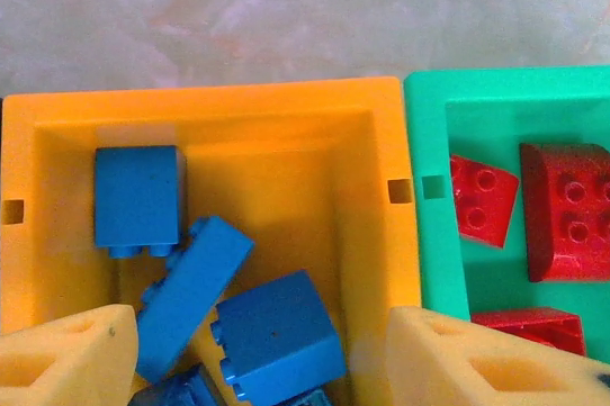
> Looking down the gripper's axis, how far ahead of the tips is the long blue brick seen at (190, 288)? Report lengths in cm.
5.3
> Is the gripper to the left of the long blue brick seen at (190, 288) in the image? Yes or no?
no
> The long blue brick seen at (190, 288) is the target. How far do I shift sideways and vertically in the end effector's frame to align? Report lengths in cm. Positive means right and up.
(-2.7, -5.1)
